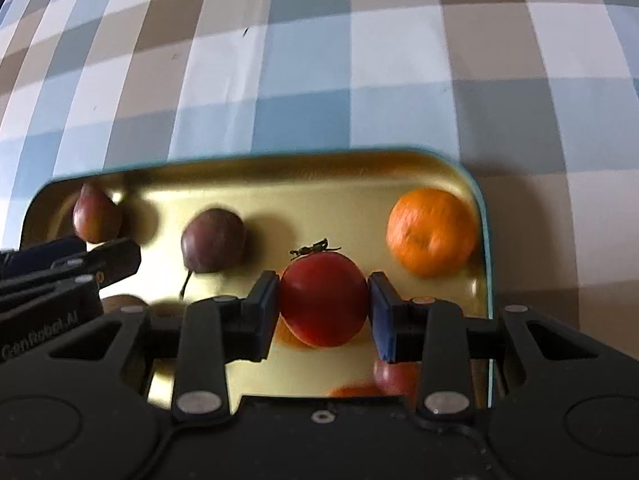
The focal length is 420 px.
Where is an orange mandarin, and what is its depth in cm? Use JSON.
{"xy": [431, 232], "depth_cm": 19.1}
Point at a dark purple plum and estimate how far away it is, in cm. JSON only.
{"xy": [213, 241], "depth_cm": 22.2}
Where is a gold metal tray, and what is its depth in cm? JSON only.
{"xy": [476, 198], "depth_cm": 19.3}
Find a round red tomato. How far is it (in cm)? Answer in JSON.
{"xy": [324, 298], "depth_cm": 12.8}
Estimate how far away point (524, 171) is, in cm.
22.2
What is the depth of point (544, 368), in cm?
6.1
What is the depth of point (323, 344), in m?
0.131
